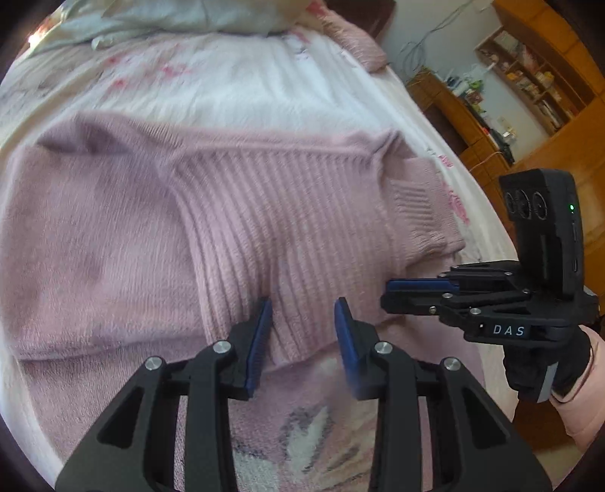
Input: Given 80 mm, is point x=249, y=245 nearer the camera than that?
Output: no
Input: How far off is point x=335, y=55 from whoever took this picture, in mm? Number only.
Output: 490
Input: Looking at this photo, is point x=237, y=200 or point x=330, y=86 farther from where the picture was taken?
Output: point x=330, y=86
